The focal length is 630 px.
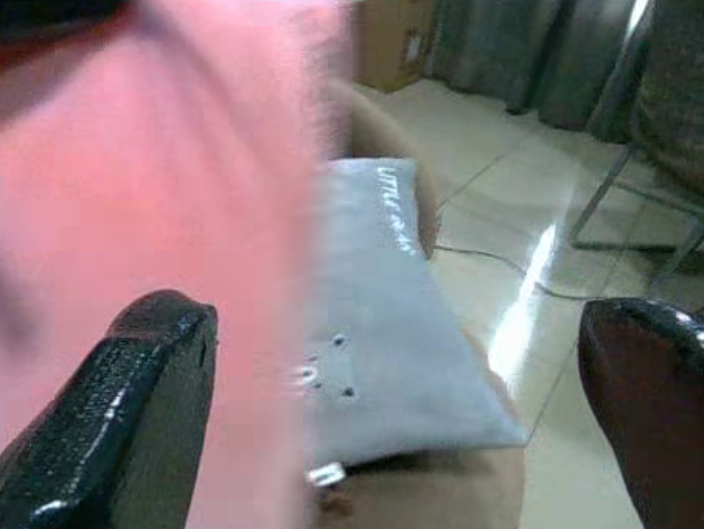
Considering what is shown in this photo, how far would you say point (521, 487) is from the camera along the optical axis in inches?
25.81

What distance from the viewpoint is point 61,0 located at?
21.0cm

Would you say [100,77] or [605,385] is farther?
[100,77]

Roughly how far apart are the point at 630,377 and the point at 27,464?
3.01 inches

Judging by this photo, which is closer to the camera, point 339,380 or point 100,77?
point 100,77

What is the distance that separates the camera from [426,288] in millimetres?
643

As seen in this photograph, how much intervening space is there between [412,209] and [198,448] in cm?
68.0

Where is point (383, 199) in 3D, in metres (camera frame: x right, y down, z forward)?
(0.036, -0.074, 0.728)

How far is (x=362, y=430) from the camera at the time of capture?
533 mm

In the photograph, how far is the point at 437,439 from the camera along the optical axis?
538 mm

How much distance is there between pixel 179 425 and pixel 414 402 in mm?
477

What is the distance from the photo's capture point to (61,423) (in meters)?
0.064

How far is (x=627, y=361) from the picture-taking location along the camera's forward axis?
0.295 ft

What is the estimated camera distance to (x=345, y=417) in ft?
1.750

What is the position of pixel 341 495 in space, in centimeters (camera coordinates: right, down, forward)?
(-1.0, 20.5, 55.8)

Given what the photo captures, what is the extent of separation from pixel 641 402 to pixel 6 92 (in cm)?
21.4

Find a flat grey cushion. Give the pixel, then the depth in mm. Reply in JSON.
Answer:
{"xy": [392, 322], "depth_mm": 591}

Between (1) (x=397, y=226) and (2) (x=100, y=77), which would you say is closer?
(2) (x=100, y=77)
